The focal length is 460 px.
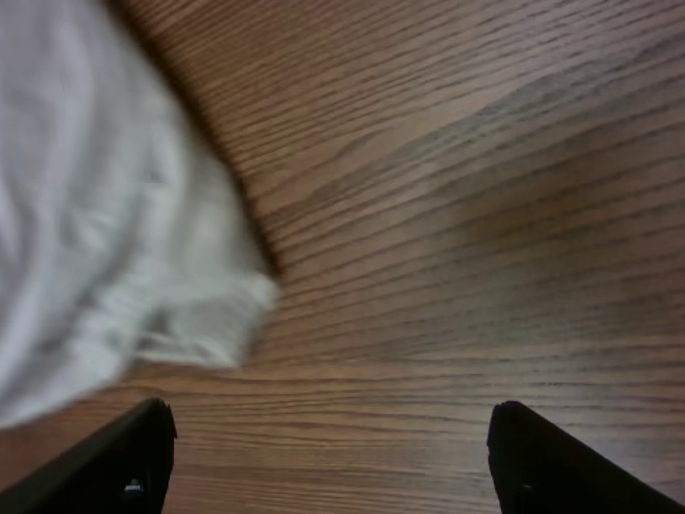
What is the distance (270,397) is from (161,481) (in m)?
0.22

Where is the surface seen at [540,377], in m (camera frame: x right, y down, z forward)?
(0.098, 0.060, 0.231)

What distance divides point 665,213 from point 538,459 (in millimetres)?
165

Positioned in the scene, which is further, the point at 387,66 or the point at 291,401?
the point at 291,401

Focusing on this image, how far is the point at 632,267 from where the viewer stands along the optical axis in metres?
0.20

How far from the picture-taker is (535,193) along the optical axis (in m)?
0.21

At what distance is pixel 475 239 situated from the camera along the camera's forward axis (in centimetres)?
22.6

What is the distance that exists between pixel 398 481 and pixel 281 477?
0.09 metres

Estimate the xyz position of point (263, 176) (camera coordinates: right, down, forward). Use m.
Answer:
(-0.045, -0.046, 0.262)

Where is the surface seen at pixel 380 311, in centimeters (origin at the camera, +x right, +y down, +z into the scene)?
(2.1, 3.0, 25.5)

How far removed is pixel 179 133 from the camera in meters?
0.27

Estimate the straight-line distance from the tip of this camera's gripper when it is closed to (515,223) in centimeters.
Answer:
15.6

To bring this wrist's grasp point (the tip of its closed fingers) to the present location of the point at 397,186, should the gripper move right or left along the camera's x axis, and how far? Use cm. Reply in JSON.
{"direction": "right", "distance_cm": 3.0}

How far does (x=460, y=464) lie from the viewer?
260 millimetres

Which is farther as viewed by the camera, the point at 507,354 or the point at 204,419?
the point at 204,419

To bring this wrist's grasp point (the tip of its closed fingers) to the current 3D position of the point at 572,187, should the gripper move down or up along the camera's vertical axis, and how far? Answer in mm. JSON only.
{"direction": "up", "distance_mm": 65}

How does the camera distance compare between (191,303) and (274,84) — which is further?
(191,303)

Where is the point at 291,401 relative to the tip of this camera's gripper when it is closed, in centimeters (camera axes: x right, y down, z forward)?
(-3.0, 5.8, 20.1)

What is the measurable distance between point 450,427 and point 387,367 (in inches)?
1.85

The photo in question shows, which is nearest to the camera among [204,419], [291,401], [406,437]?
[406,437]

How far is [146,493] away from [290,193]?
0.631 ft

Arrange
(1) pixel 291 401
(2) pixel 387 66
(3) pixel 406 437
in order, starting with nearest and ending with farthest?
(2) pixel 387 66
(3) pixel 406 437
(1) pixel 291 401

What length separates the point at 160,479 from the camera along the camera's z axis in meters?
0.09

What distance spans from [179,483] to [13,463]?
228mm

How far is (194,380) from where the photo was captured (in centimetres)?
32.5

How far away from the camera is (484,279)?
9.01 inches

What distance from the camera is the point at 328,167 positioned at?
24.5cm
